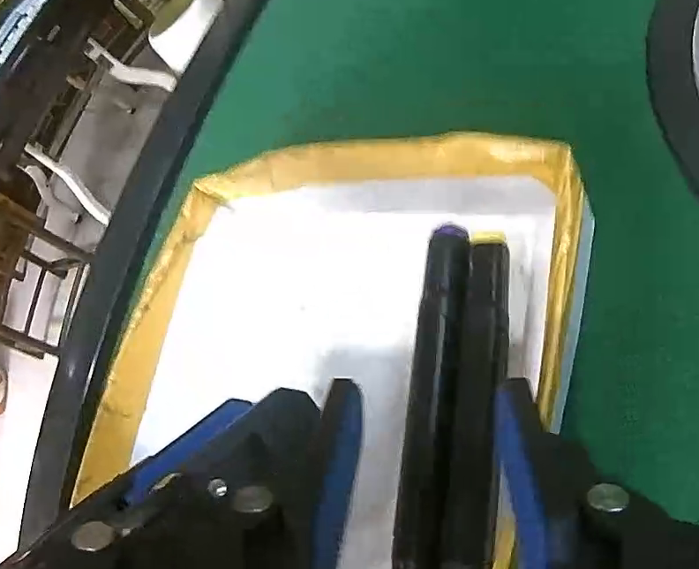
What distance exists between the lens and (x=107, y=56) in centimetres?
168.0

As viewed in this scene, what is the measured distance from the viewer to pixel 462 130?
0.23m

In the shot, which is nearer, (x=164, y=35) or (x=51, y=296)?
(x=164, y=35)

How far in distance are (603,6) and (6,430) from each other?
2565 mm

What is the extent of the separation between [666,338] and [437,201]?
0.10 m

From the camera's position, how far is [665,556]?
62mm

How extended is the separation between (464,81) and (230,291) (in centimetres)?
14.5

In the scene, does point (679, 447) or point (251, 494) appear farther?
point (679, 447)

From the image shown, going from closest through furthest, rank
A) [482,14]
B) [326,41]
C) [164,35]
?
[482,14] < [326,41] < [164,35]

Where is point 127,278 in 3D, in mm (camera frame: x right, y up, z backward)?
(-143, 2, -329)

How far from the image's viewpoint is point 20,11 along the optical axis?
1.55 metres

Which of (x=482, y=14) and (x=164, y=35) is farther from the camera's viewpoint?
(x=164, y=35)

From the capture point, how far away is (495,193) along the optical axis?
0.18m

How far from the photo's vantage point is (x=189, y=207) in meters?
0.26

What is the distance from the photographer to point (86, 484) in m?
0.22

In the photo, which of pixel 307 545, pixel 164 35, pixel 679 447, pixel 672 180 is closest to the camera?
pixel 307 545

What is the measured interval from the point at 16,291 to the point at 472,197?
263.5 cm

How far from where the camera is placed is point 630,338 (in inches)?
6.25

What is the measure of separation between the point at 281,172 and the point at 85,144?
265.0cm

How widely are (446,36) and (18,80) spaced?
1482 millimetres

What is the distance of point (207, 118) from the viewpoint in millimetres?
352

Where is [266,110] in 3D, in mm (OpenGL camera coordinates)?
(-52, 103, -316)

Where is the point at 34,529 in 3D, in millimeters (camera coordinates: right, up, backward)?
(-218, -165, -296)
